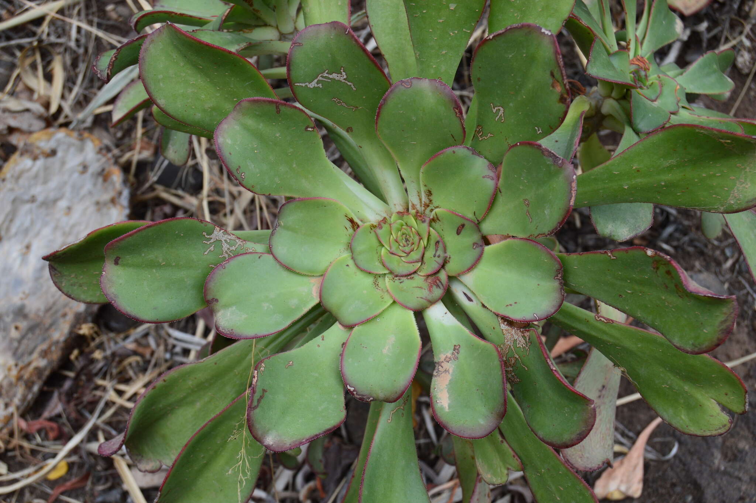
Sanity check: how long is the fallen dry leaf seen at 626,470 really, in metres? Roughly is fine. 0.04 m.
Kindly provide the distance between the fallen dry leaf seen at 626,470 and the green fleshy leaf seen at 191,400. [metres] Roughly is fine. 0.20 m.
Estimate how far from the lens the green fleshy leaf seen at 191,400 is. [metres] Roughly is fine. 0.24 m.
